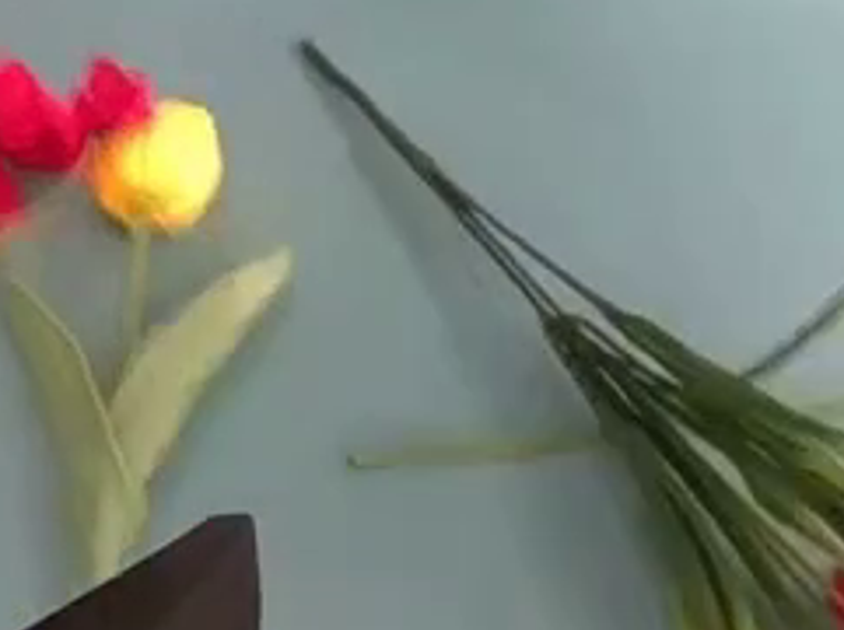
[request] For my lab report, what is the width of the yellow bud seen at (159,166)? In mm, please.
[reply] That'd be about 39mm.
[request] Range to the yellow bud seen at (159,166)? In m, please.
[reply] Roughly 0.318m.
